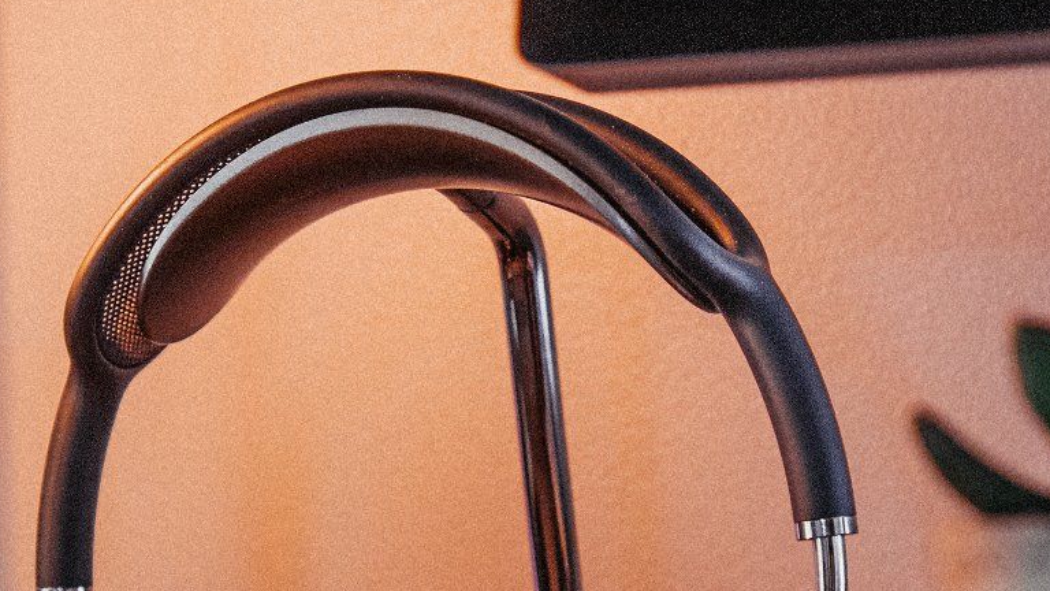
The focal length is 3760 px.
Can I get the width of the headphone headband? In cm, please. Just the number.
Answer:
13.6
